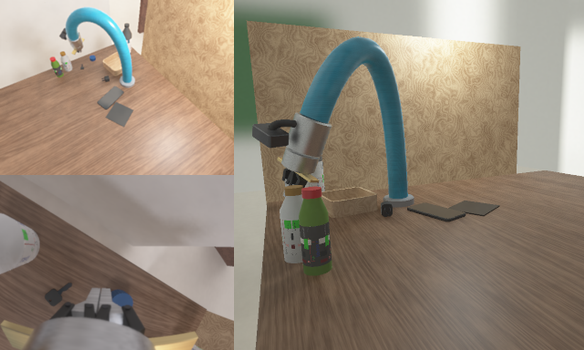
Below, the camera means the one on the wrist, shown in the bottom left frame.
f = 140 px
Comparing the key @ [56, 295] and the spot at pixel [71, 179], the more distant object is the spot at pixel [71, 179].
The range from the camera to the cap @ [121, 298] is 20.6 cm.
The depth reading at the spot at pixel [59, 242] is 18.4 cm.
